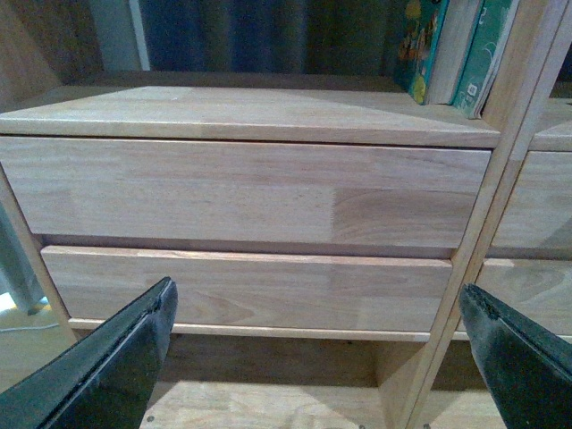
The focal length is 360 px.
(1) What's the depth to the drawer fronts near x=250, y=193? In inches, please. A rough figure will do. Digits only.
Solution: 17
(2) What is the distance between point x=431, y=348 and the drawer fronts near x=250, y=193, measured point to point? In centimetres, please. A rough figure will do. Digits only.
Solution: 39
